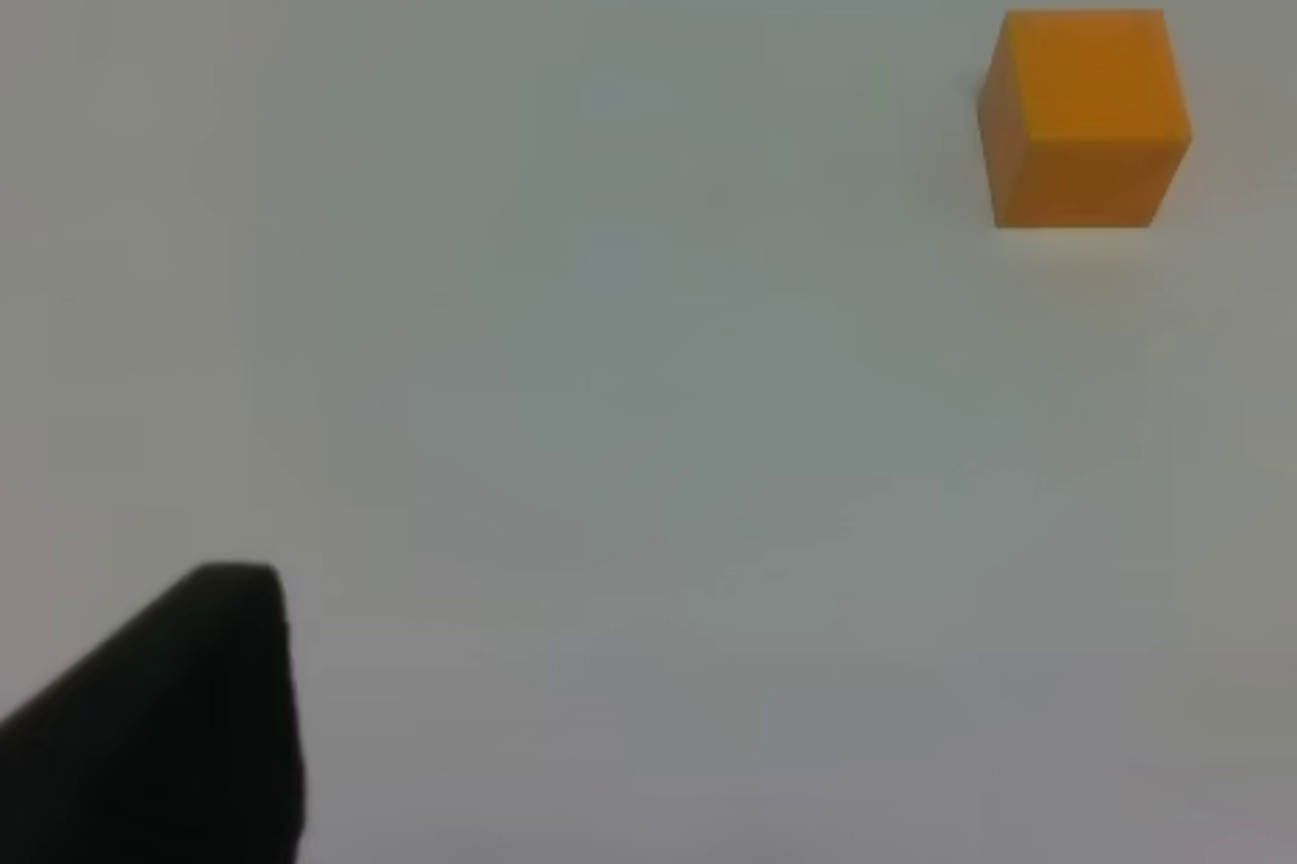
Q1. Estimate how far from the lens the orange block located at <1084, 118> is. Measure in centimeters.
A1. 39 cm

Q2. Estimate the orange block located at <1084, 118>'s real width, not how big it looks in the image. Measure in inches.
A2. 2 in

